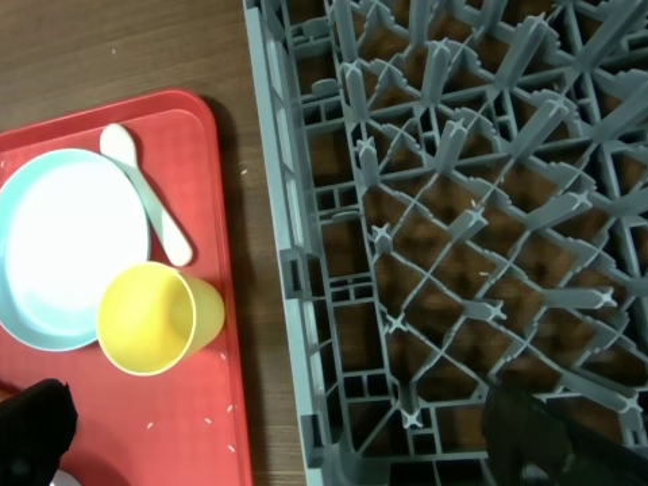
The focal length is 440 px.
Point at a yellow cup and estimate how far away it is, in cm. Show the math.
Position in the image: (161, 321)
Edge pixels: (128, 268), (183, 359)
Span in pixels = √((183 - 128)² + (359 - 268)²) = 106 px
Real span ≈ 8.2 cm
Distance from the camera = focal length × real span / span in pixels = 440 × 8.2 / 106 = 34.0 cm
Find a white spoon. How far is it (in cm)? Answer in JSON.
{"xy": [115, 141], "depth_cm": 40.4}
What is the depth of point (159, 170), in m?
0.40
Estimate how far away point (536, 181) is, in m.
0.32
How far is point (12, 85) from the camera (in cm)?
46.0
